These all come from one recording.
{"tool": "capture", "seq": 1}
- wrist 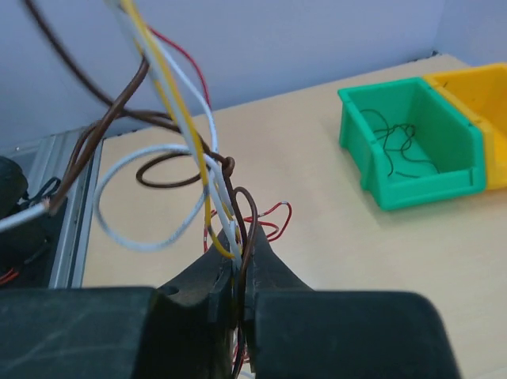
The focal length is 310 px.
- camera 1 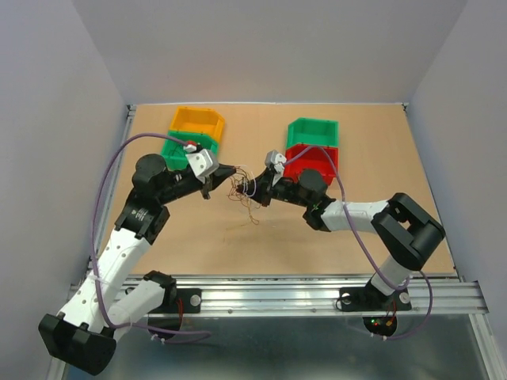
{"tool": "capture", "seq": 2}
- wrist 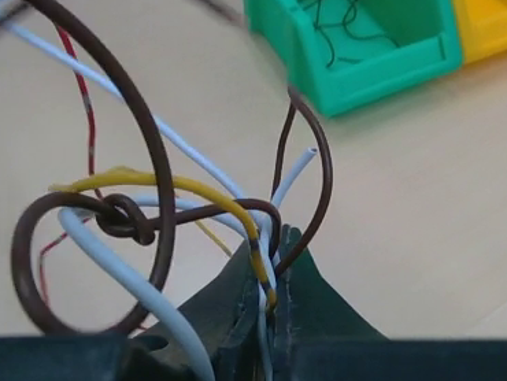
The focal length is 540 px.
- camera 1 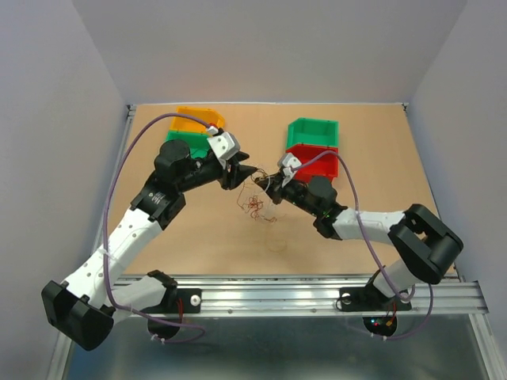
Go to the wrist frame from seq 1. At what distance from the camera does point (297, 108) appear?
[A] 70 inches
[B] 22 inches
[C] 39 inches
[B] 22 inches
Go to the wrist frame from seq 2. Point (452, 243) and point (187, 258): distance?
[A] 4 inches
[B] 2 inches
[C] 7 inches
[C] 7 inches
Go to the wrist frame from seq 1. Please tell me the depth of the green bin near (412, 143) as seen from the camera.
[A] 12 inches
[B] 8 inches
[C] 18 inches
[C] 18 inches
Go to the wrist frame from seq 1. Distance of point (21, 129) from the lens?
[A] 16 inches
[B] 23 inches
[B] 23 inches
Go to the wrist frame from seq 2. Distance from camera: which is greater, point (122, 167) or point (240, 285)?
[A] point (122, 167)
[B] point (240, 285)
[A] point (122, 167)
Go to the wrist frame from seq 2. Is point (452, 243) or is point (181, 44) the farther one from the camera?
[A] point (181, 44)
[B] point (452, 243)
[A] point (181, 44)
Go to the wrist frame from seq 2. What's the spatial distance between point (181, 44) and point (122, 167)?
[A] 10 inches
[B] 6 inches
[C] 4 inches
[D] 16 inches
[B] 6 inches
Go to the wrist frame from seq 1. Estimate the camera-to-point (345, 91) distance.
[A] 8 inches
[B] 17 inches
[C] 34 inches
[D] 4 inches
[B] 17 inches
